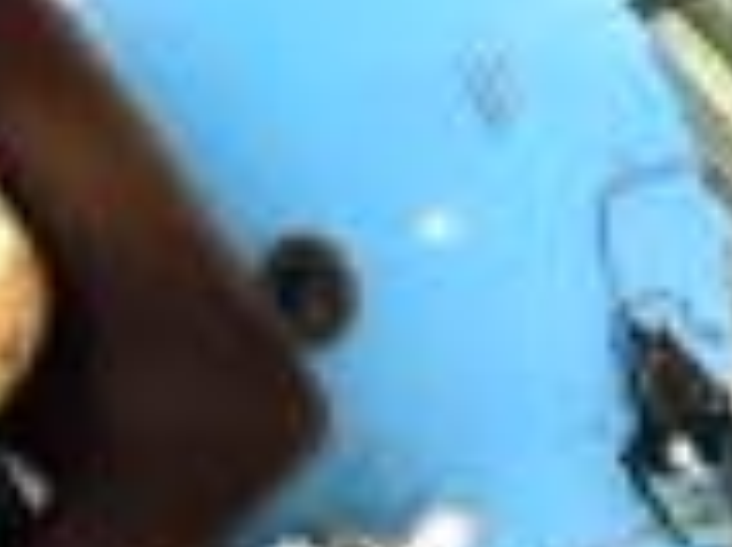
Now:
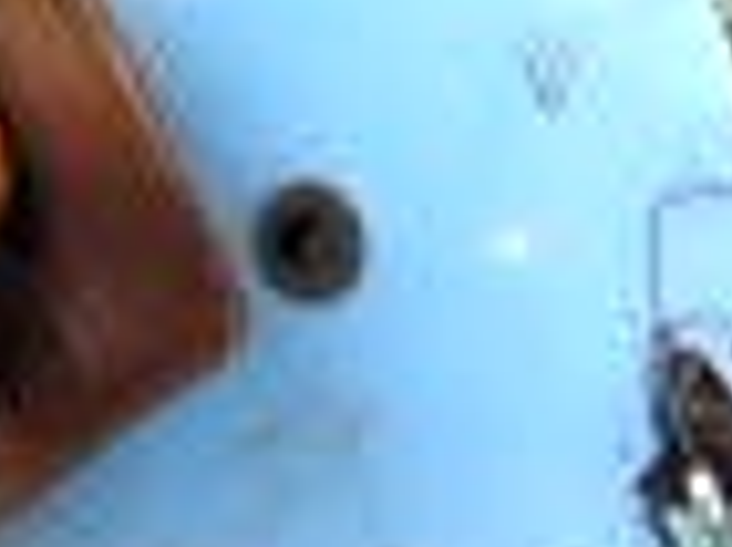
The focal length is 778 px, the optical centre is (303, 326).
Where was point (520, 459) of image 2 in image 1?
[513, 460]
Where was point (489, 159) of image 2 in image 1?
[452, 199]
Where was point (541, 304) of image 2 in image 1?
[511, 321]
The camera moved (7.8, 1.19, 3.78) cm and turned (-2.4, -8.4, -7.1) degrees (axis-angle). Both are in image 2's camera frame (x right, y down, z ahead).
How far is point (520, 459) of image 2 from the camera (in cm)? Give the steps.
Match in image 1: (513, 460)
Lens distortion: small
Without the rotation = (513, 460) rotated by (2.4, 8.4, 7.1) degrees = (622, 466)
Parallax in x = 622 − 520 = 102 px
Pixels from centre = 622 − 303 = 319 px
Depth = (focal length × move right − pixels from centre × move ahead) ÷ parallax = (778 × 7.8 − 319 × 3.78) ÷ 102 = (6068.4 − 1205.82) ÷ 102 = 4862.58 ÷ 102 = 47.7 cm
